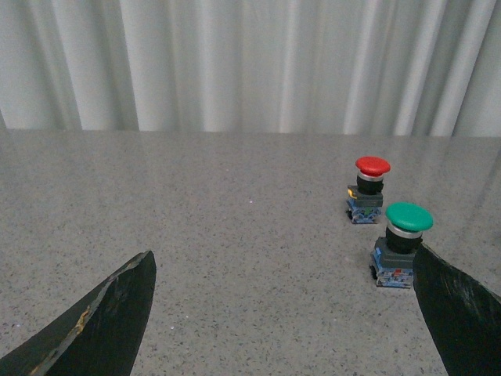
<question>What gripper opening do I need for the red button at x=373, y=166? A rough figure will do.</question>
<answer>My estimate is 4 cm.</answer>
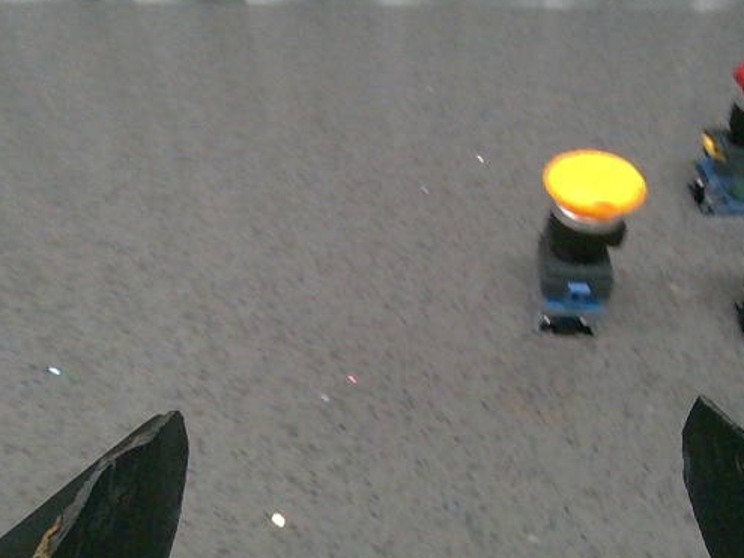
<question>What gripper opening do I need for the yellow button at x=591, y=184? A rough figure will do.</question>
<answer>My estimate is 4 cm.</answer>
